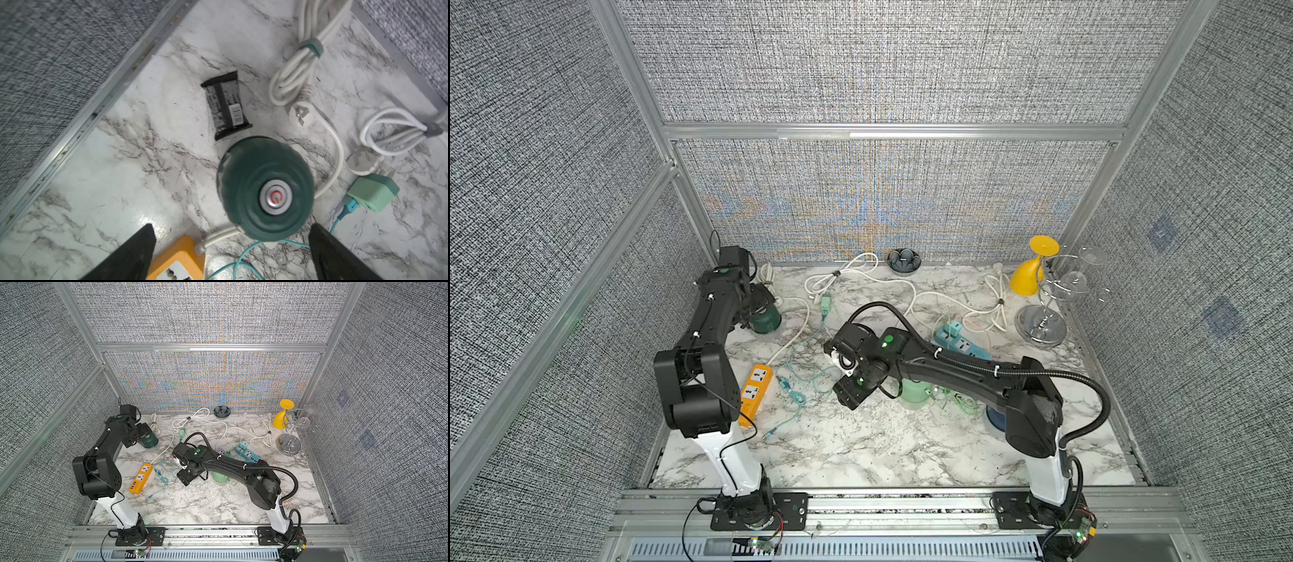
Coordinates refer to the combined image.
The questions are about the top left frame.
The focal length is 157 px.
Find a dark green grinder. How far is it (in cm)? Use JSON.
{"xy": [265, 189], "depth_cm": 11.8}
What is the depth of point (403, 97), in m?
0.252
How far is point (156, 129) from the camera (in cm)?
21.2
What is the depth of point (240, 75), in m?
0.221
